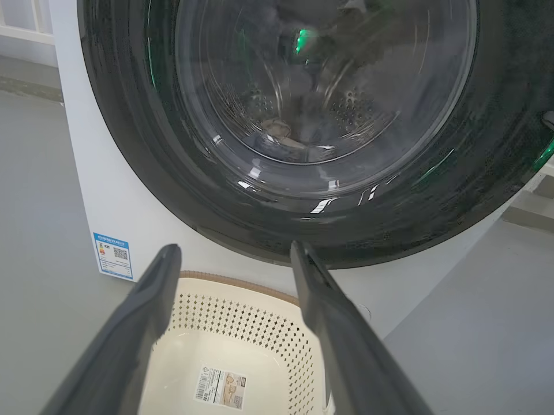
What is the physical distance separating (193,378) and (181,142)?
0.360 meters

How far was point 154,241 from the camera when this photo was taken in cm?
42.5

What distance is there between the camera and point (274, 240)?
367mm

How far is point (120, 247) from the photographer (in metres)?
0.439

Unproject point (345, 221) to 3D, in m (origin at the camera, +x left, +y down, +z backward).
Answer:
(-0.082, 0.017, -0.353)

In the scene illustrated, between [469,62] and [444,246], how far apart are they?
241 mm

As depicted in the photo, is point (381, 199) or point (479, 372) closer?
point (381, 199)

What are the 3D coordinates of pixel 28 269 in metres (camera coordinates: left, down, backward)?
(0.451, 0.115, -0.454)

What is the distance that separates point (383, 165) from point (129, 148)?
293 mm

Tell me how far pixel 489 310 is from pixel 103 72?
914mm

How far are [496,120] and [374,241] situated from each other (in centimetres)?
16.8

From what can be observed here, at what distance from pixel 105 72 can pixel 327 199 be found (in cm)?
28.0

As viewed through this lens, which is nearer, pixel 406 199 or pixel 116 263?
pixel 406 199

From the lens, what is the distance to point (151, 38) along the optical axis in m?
0.252

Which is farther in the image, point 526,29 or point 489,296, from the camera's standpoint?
point 489,296

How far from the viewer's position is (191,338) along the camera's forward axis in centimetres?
47.1

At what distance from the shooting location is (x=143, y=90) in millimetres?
273

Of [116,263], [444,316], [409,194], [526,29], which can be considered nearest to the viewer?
[526,29]

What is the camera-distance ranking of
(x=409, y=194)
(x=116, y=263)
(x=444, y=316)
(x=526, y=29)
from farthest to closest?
(x=444, y=316), (x=116, y=263), (x=409, y=194), (x=526, y=29)

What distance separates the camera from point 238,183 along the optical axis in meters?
0.355

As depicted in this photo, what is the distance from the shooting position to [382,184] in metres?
0.338

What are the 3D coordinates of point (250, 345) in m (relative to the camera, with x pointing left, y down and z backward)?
(0.046, 0.240, -0.488)

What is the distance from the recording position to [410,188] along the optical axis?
12.80 inches
